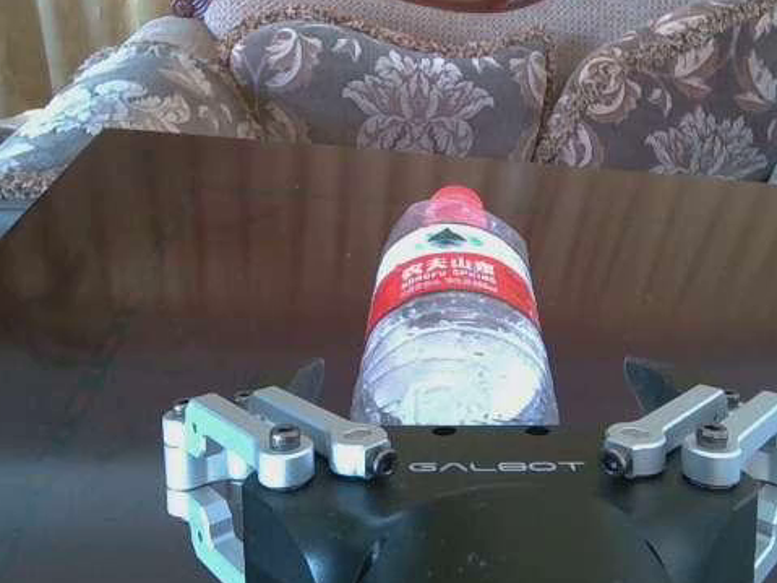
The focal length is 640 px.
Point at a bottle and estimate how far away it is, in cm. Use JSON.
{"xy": [453, 356], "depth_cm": 19.7}
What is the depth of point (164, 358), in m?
0.26
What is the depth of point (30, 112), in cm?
209.0
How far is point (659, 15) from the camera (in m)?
1.51
